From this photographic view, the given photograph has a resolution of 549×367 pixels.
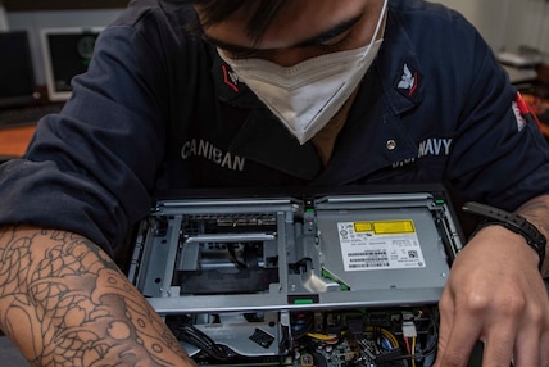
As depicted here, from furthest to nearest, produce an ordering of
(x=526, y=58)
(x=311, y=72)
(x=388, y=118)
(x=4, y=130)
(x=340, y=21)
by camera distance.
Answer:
1. (x=526, y=58)
2. (x=4, y=130)
3. (x=388, y=118)
4. (x=311, y=72)
5. (x=340, y=21)

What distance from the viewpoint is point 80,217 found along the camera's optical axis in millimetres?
782

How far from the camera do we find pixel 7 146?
2708mm

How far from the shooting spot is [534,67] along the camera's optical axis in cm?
354

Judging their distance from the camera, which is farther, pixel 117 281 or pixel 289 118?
pixel 289 118

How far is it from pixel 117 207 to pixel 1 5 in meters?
2.70

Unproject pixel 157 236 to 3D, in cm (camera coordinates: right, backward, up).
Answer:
(-18, -86, -8)

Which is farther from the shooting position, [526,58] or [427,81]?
[526,58]

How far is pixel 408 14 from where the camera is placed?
116 cm

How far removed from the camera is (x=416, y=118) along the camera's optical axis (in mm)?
1124

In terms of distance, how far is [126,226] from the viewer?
2.82ft

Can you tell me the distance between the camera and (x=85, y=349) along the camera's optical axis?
26.9 inches

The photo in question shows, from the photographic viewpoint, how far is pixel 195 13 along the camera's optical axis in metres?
0.72

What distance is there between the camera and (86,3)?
308 cm

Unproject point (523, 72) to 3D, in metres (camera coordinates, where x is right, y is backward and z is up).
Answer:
(1.72, -3.47, 0.77)

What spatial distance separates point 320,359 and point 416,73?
644mm

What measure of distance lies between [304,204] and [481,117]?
1.56ft

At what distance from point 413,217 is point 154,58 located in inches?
22.7

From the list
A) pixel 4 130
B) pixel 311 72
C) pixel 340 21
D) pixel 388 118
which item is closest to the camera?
pixel 340 21

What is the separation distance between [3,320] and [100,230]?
17 cm

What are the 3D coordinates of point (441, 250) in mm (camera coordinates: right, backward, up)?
(257, -796, -102)

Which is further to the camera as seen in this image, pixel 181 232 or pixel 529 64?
pixel 529 64

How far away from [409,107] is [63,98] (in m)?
2.53
